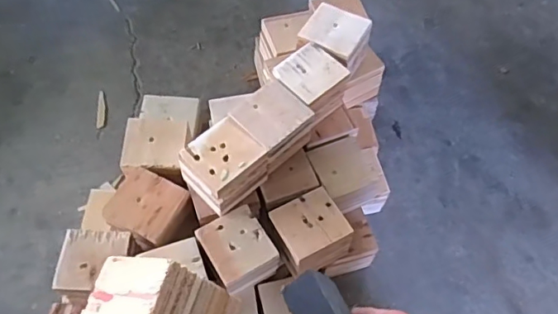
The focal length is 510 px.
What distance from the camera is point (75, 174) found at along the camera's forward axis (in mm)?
943

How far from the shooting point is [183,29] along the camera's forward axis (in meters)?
1.130

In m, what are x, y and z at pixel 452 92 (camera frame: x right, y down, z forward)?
(0.360, -0.134, 1.059)

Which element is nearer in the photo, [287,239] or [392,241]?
[287,239]

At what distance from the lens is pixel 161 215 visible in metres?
0.732

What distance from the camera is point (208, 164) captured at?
2.262ft

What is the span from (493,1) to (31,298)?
113.3 cm

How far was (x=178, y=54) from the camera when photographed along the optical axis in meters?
1.099

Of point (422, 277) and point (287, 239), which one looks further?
point (422, 277)

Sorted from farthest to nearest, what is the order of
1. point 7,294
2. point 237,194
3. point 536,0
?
point 536,0 → point 7,294 → point 237,194

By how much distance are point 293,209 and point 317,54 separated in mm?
240

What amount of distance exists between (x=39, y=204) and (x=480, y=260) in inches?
30.50

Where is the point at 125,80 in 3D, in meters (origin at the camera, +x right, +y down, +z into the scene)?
(-0.311, -0.154, 1.058)

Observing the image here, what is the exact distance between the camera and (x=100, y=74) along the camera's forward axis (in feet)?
3.478

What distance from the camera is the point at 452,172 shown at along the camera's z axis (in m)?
0.967

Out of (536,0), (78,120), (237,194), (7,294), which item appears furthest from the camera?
(536,0)

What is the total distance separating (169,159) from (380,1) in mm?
683

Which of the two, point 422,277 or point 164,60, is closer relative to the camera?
point 422,277

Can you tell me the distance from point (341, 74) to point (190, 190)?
28.0cm

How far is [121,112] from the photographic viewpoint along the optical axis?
3.337 ft

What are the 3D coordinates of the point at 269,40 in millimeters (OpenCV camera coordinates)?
(-15, -207, 924)

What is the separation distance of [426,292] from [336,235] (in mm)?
233

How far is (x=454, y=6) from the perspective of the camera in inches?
47.28
